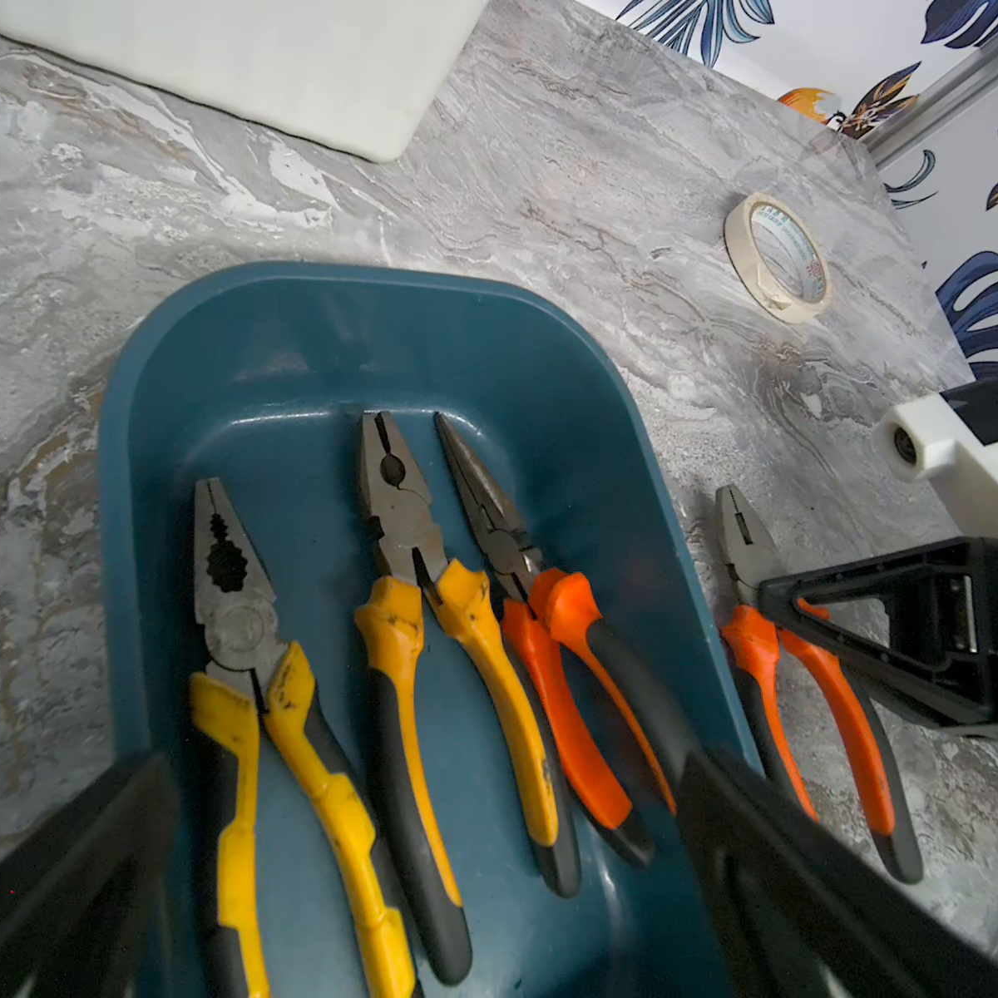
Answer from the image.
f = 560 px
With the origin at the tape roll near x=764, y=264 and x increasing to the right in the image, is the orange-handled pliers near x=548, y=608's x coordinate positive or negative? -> Negative
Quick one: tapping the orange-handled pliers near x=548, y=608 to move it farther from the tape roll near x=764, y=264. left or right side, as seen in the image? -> Right
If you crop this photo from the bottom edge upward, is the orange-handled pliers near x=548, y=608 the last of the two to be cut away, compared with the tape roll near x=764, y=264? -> No
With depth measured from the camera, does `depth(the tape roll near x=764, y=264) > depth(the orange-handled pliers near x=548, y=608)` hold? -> Yes
